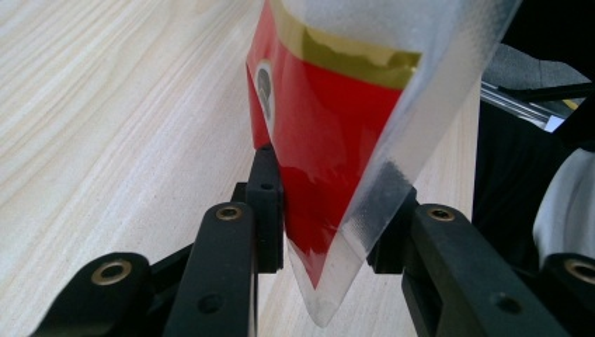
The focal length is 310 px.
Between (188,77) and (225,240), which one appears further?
(188,77)

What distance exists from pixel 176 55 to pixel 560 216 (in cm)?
36.3

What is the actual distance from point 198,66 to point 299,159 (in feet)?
0.57

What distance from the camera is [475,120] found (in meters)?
0.25

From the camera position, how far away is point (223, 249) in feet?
0.21

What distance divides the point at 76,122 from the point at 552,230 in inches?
15.17

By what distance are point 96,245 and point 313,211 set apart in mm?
133

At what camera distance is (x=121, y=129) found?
18.8 cm

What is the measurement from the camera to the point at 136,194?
0.17m

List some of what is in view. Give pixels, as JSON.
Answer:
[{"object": "glossy red clear plastic bag", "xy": [323, 132]}]

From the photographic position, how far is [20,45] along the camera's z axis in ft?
0.66

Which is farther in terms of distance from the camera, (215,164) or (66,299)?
(215,164)

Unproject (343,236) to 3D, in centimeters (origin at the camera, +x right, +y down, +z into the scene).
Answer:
(1.2, 1.8, 8.0)

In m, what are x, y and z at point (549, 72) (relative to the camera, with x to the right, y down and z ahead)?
(1.115, -0.426, 1.337)

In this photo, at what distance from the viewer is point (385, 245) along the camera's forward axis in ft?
0.28

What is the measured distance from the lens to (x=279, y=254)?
3.48 inches

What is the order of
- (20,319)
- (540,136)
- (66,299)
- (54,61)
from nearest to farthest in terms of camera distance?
(66,299), (20,319), (54,61), (540,136)

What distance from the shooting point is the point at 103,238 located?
0.519 feet
